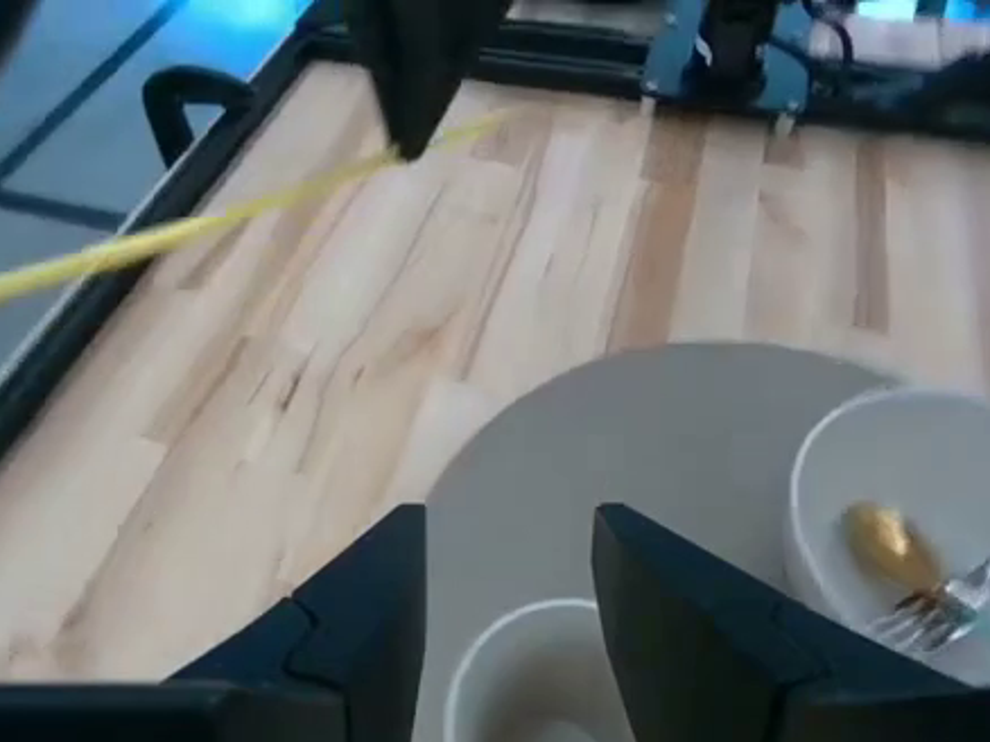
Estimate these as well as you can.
Operator: Which side should the gripper move toward to increase its distance from the utensil at (968,589)?
Robot: left
Operator: The white bowl at (948,455) right of hand? Reply YES or NO.
Robot: YES
Operator: Answer down or up: on screen, which way is the white bowl at (948,455) from the utensil at (968,589)?
Robot: up
Operator: Will moving the gripper forward by 10 centimeters undershoot the white bowl at (948,455) at the fingertips? Reply YES or NO.
Robot: YES
Operator: After a forward step of 31 centimeters, would the gripper's fingertips sit short of the utensil at (968,589)? Reply YES or NO.
Robot: NO
